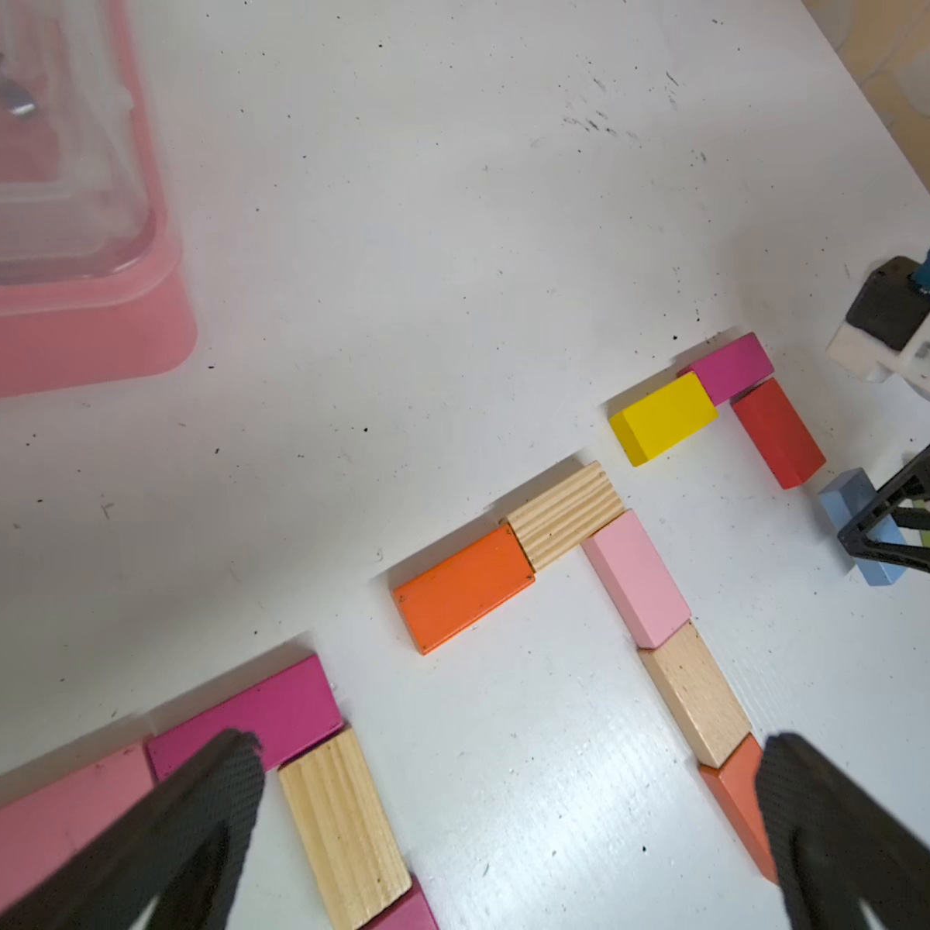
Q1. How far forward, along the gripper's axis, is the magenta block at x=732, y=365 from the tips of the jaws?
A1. 9.8 inches

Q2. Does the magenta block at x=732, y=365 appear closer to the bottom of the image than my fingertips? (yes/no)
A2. no

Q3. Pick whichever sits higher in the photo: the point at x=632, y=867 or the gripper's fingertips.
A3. the gripper's fingertips

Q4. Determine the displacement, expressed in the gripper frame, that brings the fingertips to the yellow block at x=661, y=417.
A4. 3.3 inches to the right, then 0.8 inches down, then 8.2 inches forward

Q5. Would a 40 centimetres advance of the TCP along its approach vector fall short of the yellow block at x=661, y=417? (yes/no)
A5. no

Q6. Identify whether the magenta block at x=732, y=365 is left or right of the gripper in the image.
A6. right

